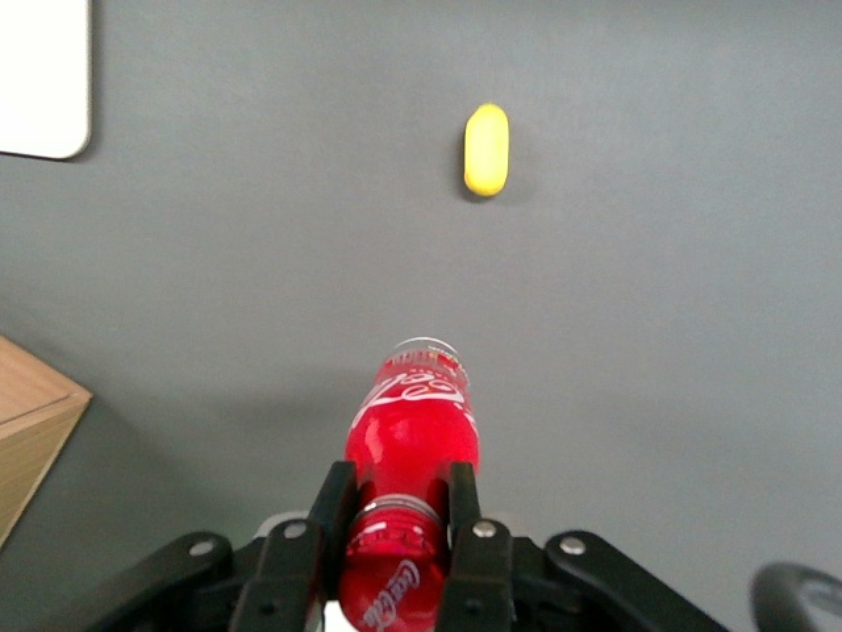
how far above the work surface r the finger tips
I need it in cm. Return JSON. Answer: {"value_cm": 41.2}
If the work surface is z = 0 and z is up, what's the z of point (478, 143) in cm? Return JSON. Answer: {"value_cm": 4.2}
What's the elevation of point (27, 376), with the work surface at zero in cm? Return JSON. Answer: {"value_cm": 3.7}
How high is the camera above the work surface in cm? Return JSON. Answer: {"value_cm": 55.6}
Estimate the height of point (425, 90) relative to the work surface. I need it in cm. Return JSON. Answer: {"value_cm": 0.0}
